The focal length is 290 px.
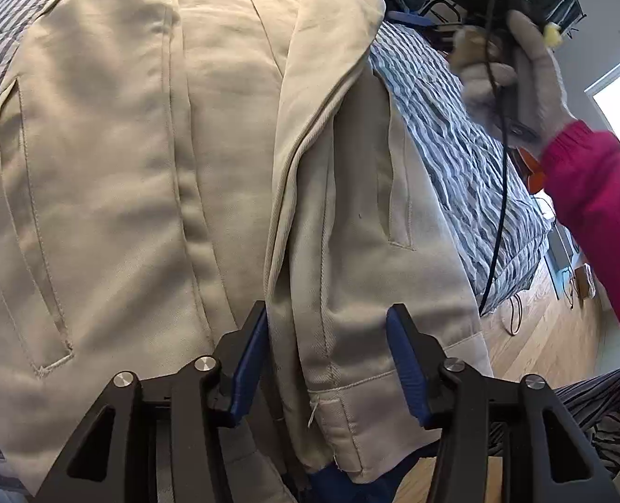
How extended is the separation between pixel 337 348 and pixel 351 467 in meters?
0.054

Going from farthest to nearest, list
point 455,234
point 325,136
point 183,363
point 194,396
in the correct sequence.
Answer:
point 455,234 → point 325,136 → point 183,363 → point 194,396

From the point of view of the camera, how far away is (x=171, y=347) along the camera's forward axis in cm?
9.6

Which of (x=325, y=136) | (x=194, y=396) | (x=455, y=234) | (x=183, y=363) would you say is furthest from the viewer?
(x=455, y=234)

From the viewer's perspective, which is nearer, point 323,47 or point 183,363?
point 183,363

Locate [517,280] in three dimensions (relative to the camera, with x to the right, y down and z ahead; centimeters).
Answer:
(25.2, 3.9, 28.1)

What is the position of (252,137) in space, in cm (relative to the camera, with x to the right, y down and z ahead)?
(-3.4, -6.6, 15.5)

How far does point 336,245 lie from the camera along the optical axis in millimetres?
135

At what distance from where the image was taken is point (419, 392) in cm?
7.1

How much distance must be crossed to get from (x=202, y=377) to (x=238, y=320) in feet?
0.155

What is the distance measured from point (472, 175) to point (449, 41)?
0.170 meters

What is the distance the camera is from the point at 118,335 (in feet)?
0.290

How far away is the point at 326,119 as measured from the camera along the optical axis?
138mm

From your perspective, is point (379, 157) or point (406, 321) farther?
point (379, 157)

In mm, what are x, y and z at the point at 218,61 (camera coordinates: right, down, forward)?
(-66, -130, 159)

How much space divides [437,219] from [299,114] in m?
0.109

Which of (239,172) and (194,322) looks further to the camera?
(239,172)

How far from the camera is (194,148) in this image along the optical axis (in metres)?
0.137

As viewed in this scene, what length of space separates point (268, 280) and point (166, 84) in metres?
0.132

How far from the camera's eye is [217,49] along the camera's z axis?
0.163m

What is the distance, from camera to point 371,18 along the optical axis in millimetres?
178

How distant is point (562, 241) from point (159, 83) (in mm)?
1959

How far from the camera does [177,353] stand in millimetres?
95
